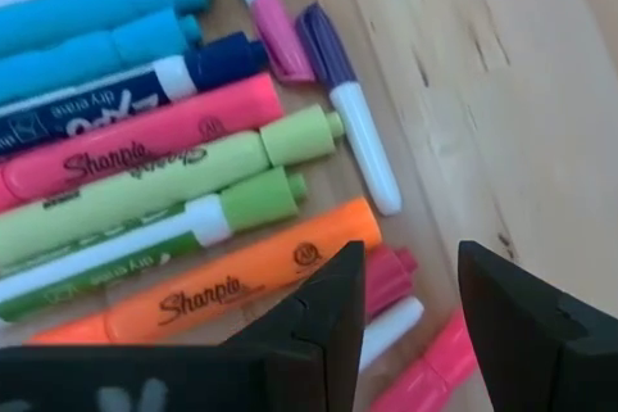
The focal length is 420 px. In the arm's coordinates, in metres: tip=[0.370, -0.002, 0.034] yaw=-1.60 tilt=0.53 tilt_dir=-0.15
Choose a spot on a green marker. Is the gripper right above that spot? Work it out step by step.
Green marker: at (21, 232)
Going straight down, the gripper lands at: (394, 252)
Gap right in the image ≈ -0.123 m
Gap up in the image ≈ 0.005 m
Image right, in the arm's axes = (cos(yaw), sin(yaw)) = (cos(-1.60), sin(-1.60)) = (-0.029, -1.000)
Image up, in the arm's axes = (-sin(yaw), cos(yaw)) = (1.000, -0.029)
Move = gap right · image right + gap up · image up = -0.123 · (-0.029, -1.000) + 0.005 · (1.000, -0.029) = (0.009, 0.123) m
Target = tip + move = (0.370, -0.002) + (0.009, 0.123) = (0.379, 0.121) m
Distance to move = √(0.009² + 0.123²) = 0.123 m
Lined up (within 0.02 m)? 0.123 ≥ 0.02, so no
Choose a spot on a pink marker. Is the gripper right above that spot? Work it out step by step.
Pink marker: at (237, 108)
Going straight down, the gripper lands at: (394, 252)
Gap right in the image ≈ -0.055 m
Gap up in the image ≈ 0.050 m
Image right, in the arm's axes = (cos(yaw), sin(yaw)) = (cos(-1.60), sin(-1.60)) = (-0.029, -1.000)
Image up, in the arm's axes = (-sin(yaw), cos(yaw)) = (1.000, -0.029)
Move = gap right · image right + gap up · image up = -0.055 · (-0.029, -1.000) + 0.050 · (1.000, -0.029) = (0.052, 0.054) m
Target = tip + move = (0.370, -0.002) + (0.052, 0.054) = (0.422, 0.052) m
Distance to move = √(0.052² + 0.054²) = 0.075 m
Lined up (within 0.02 m)? 0.075 ≥ 0.02, so no
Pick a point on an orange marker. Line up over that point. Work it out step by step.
Orange marker: at (167, 309)
Going straight down, the gripper lands at: (394, 252)
Gap right in the image ≈ -0.074 m
Gap up in the image ≈ -0.019 m
Image right, in the arm's axes = (cos(yaw), sin(yaw)) = (cos(-1.60), sin(-1.60)) = (-0.029, -1.000)
Image up, in the arm's axes = (-sin(yaw), cos(yaw)) = (1.000, -0.029)
Move = gap right · image right + gap up · image up = -0.074 · (-0.029, -1.000) + (-0.019) · (1.000, -0.029) = (-0.017, 0.075) m
Target = tip + move = (0.370, -0.002) + (-0.017, 0.075) = (0.353, 0.073) m
Distance to move = √((-0.017)² + 0.075²) = 0.077 m
Lined up before moving (within 0.02 m)? 0.077 ≥ 0.02, so no
